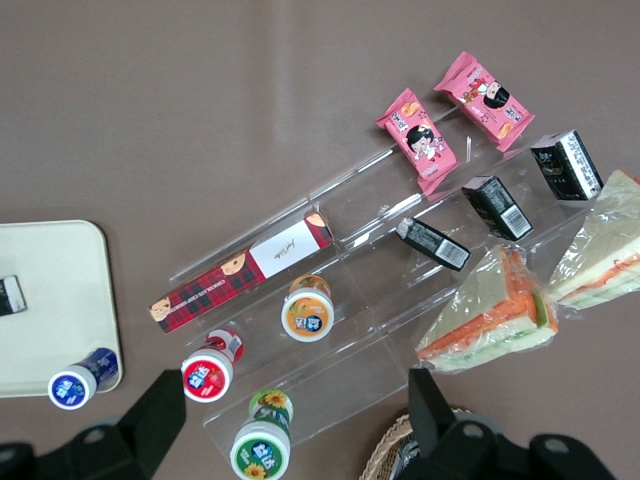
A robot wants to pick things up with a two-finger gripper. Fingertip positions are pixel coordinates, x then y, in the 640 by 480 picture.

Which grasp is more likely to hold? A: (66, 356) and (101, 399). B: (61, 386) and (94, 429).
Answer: A

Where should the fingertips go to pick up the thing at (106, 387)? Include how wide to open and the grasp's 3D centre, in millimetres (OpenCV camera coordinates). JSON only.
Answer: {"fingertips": [[64, 359], [100, 399]], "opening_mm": 74, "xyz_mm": [-336, 193, 530]}

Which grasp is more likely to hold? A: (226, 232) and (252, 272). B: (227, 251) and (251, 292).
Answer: B

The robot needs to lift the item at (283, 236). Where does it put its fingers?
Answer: [[232, 247], [258, 291]]

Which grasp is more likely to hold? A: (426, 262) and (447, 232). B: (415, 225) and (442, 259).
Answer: A

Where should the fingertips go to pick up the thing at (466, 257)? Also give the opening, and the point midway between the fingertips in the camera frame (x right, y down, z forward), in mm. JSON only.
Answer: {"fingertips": [[417, 261], [441, 222]], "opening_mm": 51, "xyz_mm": [121, 2, 446]}

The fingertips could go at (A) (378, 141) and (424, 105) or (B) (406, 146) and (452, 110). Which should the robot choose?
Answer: A

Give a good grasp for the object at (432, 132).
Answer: [[391, 161], [437, 120]]

